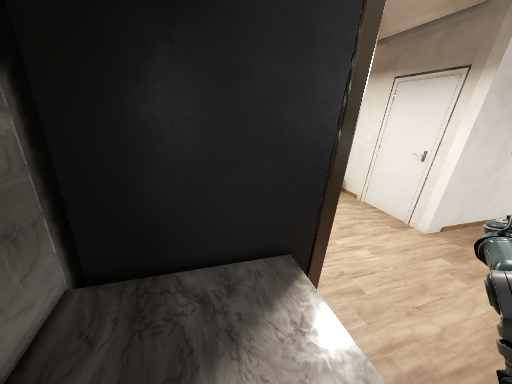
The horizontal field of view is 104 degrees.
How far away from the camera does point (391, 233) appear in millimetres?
2708

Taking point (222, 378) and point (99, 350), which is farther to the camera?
point (99, 350)

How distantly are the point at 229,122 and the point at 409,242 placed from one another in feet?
9.77

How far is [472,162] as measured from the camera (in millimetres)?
2526

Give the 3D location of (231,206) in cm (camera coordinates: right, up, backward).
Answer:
(-6.9, -4.1, -56.4)

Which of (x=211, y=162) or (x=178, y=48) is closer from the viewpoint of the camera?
(x=178, y=48)

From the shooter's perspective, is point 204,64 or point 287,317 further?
point 287,317

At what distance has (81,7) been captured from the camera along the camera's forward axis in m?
0.34

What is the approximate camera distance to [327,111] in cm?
55.4

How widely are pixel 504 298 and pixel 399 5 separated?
3410 mm

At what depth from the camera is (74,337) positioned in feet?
1.28

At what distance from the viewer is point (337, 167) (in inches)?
25.01

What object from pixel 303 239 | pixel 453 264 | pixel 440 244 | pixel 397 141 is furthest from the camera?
pixel 397 141

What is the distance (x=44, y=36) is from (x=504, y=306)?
2.551 ft

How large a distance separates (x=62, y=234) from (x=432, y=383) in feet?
6.17

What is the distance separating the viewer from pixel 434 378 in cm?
115.4

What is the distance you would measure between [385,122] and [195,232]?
3755 millimetres

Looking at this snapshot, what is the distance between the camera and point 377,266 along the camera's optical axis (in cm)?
204.3

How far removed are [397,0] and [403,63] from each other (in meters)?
0.96

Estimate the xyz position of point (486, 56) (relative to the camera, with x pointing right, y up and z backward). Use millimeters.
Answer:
(2482, 1459, -2151)

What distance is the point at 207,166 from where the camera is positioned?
50.3cm

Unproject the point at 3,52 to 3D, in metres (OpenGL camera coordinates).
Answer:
(-0.443, 0.245, -0.350)

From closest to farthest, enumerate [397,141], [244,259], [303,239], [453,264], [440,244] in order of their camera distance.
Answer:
[244,259] < [303,239] < [453,264] < [440,244] < [397,141]
